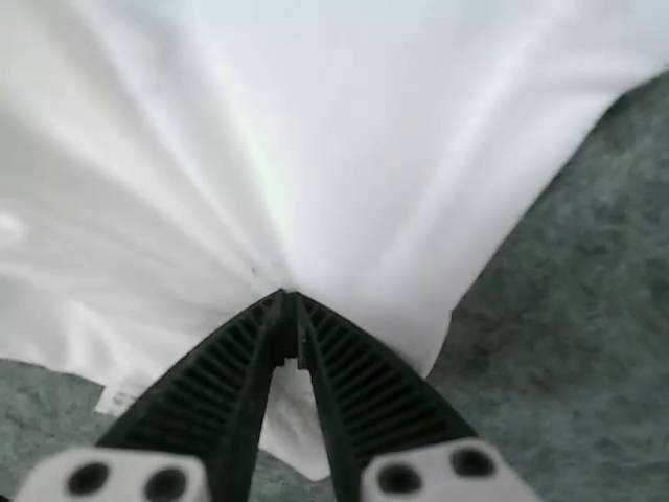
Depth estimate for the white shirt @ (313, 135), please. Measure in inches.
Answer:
4.3 inches
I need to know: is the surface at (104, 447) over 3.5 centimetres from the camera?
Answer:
Yes
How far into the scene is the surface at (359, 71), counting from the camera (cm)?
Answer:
10.1 centimetres
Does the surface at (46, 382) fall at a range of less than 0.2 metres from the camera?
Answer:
Yes
